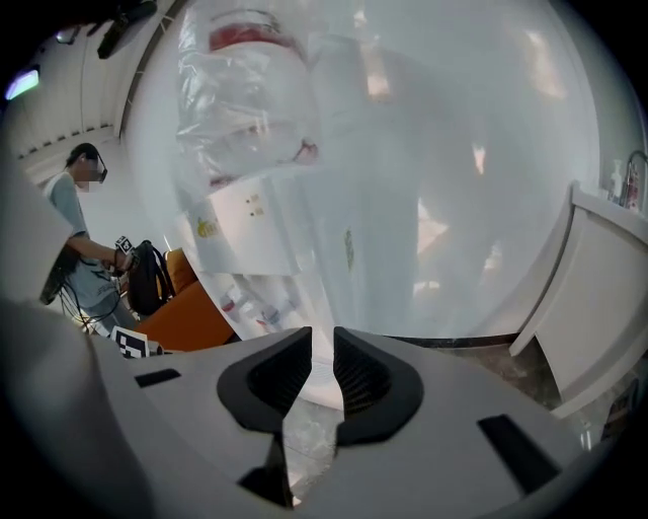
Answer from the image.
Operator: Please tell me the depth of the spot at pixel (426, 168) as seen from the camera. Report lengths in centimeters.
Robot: Depth: 32.5 centimeters.
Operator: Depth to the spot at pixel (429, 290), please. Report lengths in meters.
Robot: I'd estimate 0.482 meters.
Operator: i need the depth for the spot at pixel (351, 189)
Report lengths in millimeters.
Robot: Roughly 412 millimeters from the viewpoint.
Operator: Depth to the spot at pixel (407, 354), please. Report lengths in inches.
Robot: The camera is 2.9 inches from the spot at pixel (407, 354).
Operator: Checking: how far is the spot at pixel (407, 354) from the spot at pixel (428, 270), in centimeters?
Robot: I'd say 47.8 centimeters.
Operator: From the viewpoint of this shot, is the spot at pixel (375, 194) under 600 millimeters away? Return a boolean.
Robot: True
